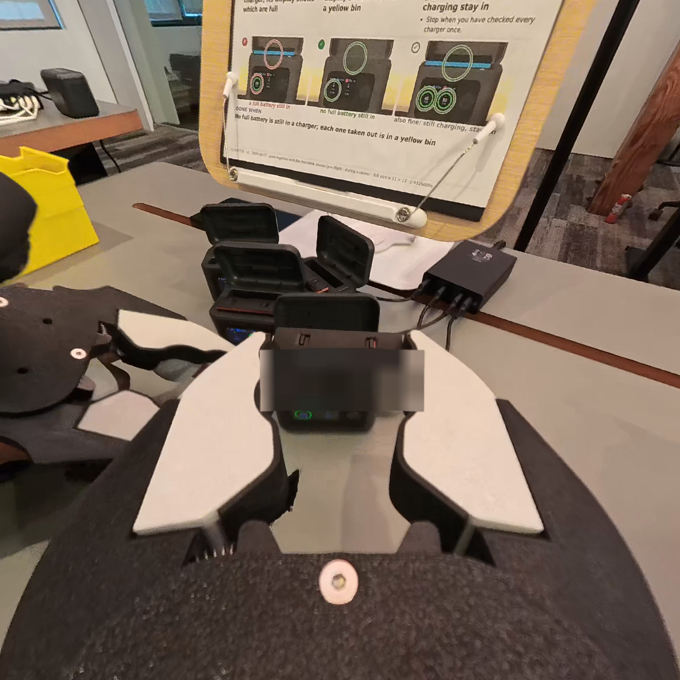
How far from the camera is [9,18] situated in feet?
9.06

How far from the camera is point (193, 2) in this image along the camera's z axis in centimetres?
389.5

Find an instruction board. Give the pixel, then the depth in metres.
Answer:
(370,75), 0.284 metres

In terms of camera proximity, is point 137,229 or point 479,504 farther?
point 137,229

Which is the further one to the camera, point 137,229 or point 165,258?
point 137,229

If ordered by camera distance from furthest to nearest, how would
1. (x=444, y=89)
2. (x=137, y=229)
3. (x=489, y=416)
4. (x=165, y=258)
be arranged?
1. (x=137, y=229)
2. (x=165, y=258)
3. (x=444, y=89)
4. (x=489, y=416)

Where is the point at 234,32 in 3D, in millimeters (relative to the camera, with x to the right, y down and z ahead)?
(-103, -297, 329)

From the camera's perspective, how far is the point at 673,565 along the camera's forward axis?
0.19m

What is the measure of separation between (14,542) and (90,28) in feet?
15.60

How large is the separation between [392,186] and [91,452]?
28.7cm

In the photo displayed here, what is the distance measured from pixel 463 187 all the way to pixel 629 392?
0.23 m

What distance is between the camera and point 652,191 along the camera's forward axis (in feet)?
8.05

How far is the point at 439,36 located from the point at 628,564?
33.6 centimetres

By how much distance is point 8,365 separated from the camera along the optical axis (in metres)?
0.15

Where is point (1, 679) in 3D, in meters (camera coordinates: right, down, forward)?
(-0.045, 0.046, 0.041)

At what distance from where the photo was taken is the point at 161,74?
11.587 ft

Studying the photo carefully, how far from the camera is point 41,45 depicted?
294.8cm

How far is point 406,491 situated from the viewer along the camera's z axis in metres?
0.07
